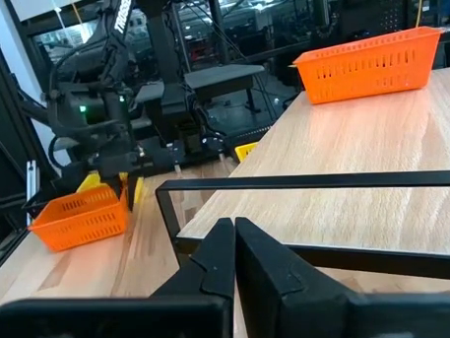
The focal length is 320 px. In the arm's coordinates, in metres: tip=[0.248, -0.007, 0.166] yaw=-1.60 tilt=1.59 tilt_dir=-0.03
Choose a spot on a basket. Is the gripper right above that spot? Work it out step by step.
Basket: pixel (381, 65)
Where the gripper would land: (257, 315)
Error right in the image ≈ 0.202 m
Error up in the image ≈ 0.310 m
Image right, in the arm's axes = (cos(yaw), sin(yaw)) = (cos(-1.60), sin(-1.60)) = (-0.029, -1.000)
Image up, in the arm's axes = (-sin(yaw), cos(yaw)) = (1.000, -0.029)
Move = error right · image right + error up · image up = 0.202 · (-0.029, -1.000) + 0.310 · (1.000, -0.029) = (0.304, -0.211) m
New position = tip + move = (0.248, -0.007) + (0.304, -0.211) = (0.552, -0.218) m
Distance to move = √(0.304² + (-0.211)²) = 0.370 m
Lined up (within 0.02 m)? 0.370 ≥ 0.02, so no
